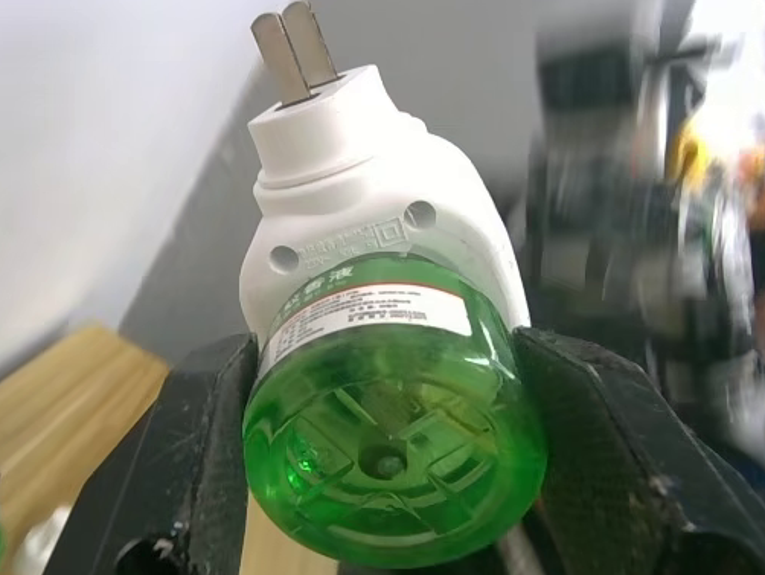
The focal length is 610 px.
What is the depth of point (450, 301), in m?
0.09
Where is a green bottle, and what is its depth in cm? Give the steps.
Pixel: (395, 449)
Edges: (331, 272), (432, 563)
Size in the image = √((432 - 331)² + (563 - 272)²) = 308 px
Real size ≈ 4.7 cm
Depth = focal length × real size / size in the image = 610 × 4.7 / 308 = 9.3 cm
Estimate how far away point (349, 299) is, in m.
0.09
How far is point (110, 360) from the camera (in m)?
0.55
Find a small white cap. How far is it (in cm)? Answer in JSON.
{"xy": [37, 548], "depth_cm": 35.0}
